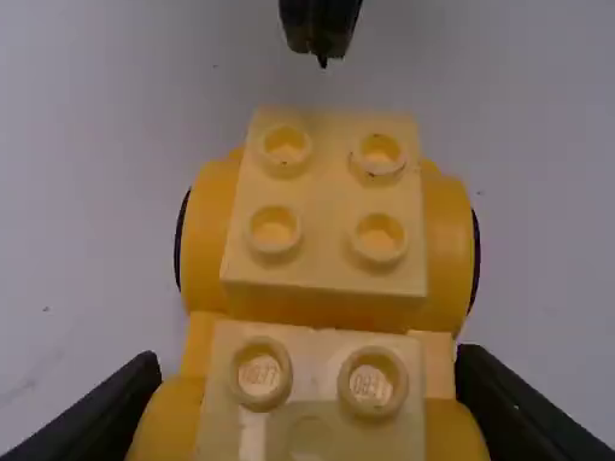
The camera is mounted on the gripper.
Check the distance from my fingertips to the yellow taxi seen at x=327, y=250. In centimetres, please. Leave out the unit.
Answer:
3.4
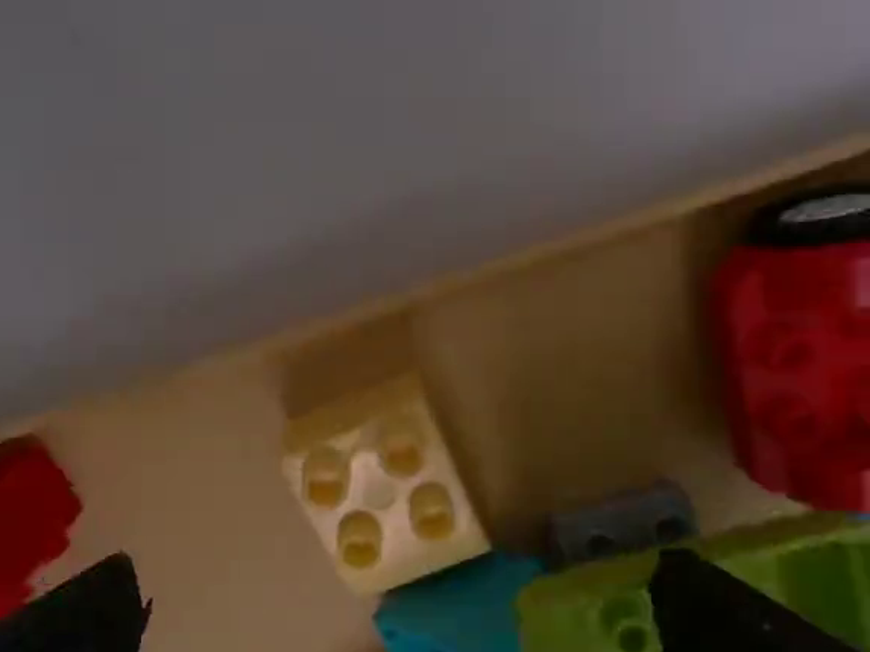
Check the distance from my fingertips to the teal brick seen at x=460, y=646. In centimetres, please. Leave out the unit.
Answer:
4.1
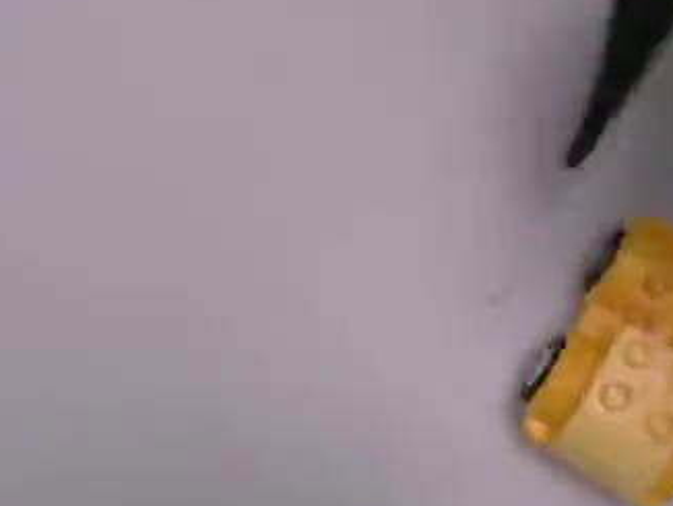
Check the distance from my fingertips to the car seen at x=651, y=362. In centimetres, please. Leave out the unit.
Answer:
20.8
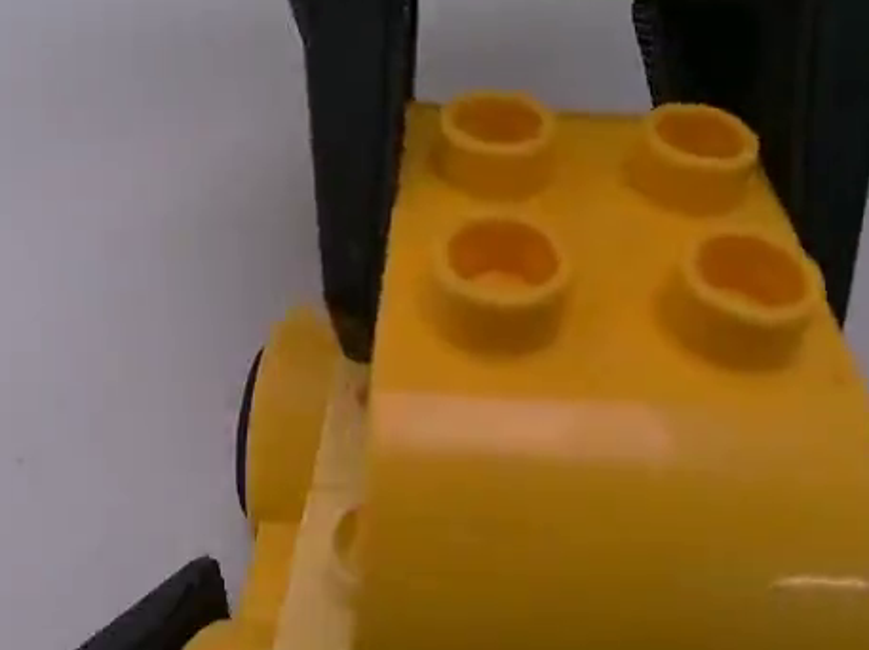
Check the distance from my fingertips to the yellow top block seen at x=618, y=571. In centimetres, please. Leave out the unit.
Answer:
5.7
